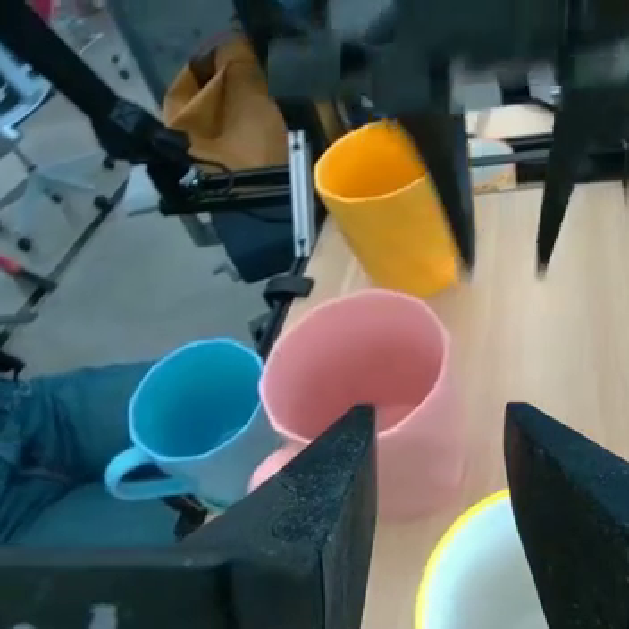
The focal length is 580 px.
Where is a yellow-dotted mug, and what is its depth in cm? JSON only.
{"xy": [370, 177], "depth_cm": 40.1}
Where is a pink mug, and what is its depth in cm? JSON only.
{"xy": [363, 351], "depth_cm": 31.5}
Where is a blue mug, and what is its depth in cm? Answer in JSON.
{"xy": [184, 381], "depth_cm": 38.7}
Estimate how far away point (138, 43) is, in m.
1.24
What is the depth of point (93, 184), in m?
2.69
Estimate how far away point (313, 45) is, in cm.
21.6
